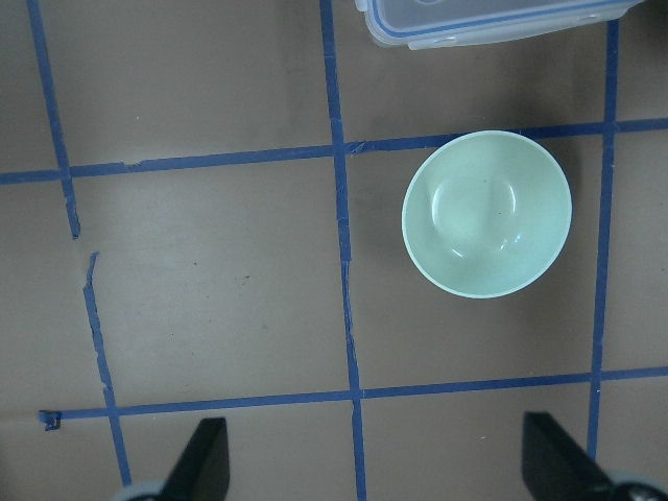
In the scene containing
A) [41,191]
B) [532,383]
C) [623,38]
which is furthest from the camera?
[532,383]

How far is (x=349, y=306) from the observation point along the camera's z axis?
46.6 centimetres

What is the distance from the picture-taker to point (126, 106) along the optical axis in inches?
16.63

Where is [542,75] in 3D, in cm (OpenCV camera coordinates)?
(17.7, -15.0, 41.6)

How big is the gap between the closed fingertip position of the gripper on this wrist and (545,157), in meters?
0.297

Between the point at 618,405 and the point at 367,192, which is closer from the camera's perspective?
the point at 367,192

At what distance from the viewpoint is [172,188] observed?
439mm

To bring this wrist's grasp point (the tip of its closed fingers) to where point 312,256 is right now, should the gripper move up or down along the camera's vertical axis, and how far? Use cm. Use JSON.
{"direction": "up", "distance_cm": 5.2}

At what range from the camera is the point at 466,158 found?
0.417 m

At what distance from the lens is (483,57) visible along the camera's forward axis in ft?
1.353

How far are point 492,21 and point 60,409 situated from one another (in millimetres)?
528

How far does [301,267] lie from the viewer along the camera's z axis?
1.498ft

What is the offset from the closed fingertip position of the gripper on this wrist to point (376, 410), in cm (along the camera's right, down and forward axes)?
(2.9, 10.5, 33.1)

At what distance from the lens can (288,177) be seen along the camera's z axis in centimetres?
43.7

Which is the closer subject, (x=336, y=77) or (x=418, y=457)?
(x=336, y=77)

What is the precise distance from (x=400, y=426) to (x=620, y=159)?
0.328 m

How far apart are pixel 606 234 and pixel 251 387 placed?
0.371 m

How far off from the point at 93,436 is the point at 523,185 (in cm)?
48.9

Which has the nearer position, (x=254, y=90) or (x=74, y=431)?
(x=254, y=90)

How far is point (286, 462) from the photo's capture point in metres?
0.507

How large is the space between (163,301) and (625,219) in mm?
439

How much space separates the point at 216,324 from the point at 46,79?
262 mm

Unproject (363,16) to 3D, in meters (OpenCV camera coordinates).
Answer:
(0.023, -0.195, 0.405)

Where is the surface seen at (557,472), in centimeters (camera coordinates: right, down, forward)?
(5.6, 5.6, 12.2)

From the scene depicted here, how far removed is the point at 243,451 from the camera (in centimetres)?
50.4

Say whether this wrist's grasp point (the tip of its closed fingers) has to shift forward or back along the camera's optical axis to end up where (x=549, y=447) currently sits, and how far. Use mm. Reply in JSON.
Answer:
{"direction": "back", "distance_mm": 34}

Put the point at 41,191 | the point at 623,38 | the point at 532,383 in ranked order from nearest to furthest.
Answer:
1. the point at 623,38
2. the point at 41,191
3. the point at 532,383
